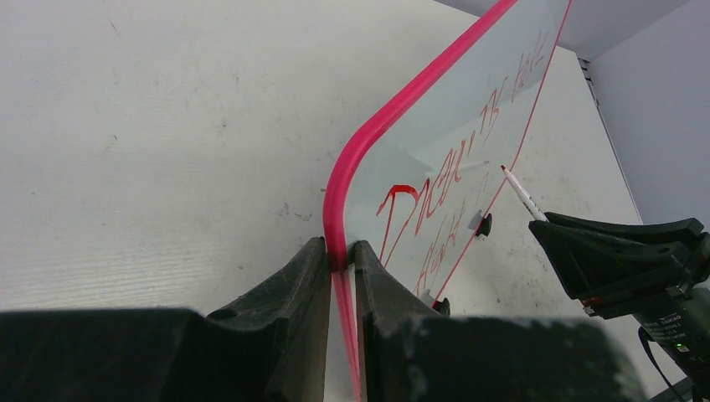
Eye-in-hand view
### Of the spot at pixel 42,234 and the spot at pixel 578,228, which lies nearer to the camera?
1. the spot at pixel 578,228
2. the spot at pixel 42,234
2

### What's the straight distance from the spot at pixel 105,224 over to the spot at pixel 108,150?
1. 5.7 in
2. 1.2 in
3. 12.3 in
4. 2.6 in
4

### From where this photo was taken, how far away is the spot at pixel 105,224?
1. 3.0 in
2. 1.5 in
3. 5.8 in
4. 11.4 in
4

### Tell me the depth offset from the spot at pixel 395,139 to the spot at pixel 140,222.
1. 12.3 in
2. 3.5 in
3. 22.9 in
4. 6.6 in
4

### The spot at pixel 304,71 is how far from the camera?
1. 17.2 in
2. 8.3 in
1

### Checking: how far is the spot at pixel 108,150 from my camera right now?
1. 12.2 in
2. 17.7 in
1

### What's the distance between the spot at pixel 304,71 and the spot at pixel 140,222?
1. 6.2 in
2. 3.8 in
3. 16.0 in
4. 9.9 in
4

